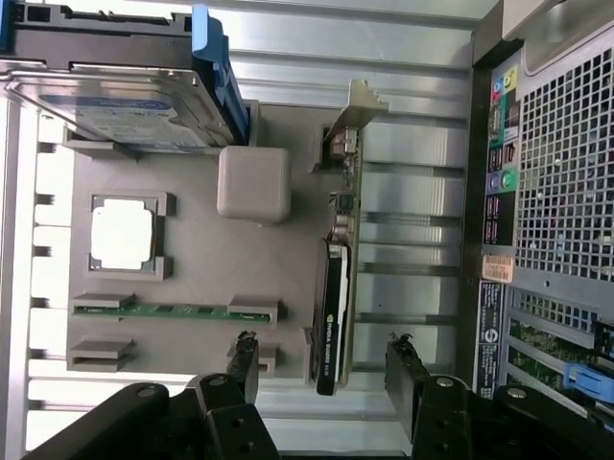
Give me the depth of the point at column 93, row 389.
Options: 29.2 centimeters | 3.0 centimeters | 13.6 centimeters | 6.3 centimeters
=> 29.2 centimeters
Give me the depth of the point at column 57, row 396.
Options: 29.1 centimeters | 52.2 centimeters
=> 29.1 centimeters
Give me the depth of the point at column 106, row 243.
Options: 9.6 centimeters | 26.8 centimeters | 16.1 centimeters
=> 26.8 centimeters
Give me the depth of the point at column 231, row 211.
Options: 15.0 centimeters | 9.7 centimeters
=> 15.0 centimeters
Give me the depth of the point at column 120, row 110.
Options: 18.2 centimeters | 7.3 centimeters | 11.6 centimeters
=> 18.2 centimeters
